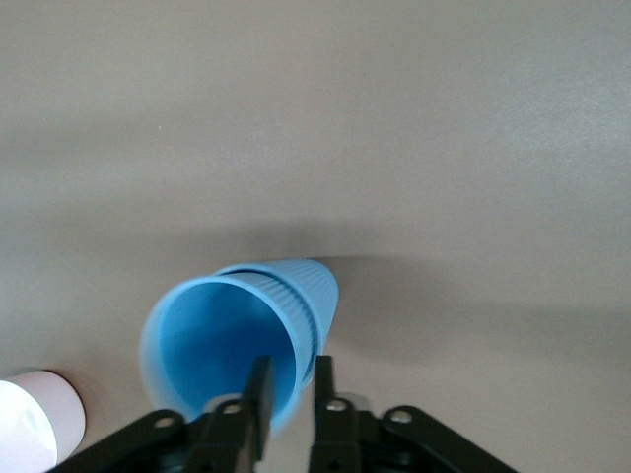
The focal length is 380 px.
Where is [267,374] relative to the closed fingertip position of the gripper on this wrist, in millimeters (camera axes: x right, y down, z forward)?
(-9, -7, -17)

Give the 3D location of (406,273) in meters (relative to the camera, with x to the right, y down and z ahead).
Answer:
(0.068, 0.027, 0.292)

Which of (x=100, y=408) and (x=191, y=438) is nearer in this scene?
(x=191, y=438)

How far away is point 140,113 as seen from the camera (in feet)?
1.095

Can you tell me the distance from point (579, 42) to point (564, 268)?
0.147 meters

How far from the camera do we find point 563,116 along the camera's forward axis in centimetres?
24.8

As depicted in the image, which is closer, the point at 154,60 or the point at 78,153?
the point at 154,60

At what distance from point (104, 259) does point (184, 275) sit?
88mm

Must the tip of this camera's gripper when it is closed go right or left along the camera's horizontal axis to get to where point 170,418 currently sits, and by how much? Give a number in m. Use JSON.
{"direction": "left", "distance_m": 0.032}

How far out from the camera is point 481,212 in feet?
0.888

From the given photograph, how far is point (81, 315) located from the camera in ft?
1.243

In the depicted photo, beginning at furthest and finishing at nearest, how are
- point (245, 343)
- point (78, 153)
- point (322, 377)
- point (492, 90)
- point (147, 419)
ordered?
point (78, 153) > point (492, 90) > point (245, 343) > point (322, 377) > point (147, 419)

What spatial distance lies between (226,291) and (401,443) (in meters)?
0.146

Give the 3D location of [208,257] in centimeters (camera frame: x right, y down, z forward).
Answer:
(-9.6, 1.7, 33.4)

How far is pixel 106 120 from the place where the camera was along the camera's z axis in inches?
13.50

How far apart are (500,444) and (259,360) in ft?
0.781

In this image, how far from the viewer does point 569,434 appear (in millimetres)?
275

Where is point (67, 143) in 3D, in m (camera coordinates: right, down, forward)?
(-0.236, -0.089, 0.356)

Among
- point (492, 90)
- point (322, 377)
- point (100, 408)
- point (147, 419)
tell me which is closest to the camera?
point (147, 419)

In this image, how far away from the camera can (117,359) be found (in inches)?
14.71

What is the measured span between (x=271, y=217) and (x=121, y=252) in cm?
15.6

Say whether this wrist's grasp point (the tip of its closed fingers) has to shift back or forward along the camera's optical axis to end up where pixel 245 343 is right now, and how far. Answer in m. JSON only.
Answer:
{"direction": "forward", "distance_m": 0.070}

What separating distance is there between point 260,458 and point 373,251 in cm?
18.8

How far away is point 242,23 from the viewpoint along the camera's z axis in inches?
11.76

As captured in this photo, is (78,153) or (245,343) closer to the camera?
(245,343)

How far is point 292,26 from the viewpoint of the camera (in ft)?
0.949

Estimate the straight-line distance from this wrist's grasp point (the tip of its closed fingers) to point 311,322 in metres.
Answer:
0.038
